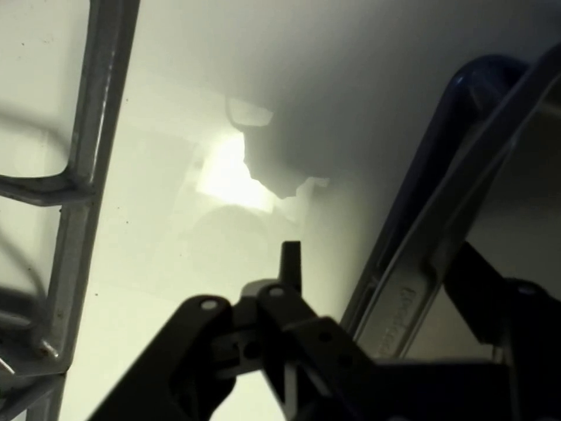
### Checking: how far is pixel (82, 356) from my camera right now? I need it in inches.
10.0 in

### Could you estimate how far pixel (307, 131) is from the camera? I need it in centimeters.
20.5 cm

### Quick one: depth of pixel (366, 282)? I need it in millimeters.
227 mm

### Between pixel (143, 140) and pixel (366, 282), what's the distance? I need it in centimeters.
13.4 cm

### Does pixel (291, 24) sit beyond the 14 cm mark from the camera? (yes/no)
yes

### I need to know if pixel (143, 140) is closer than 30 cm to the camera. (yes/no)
yes

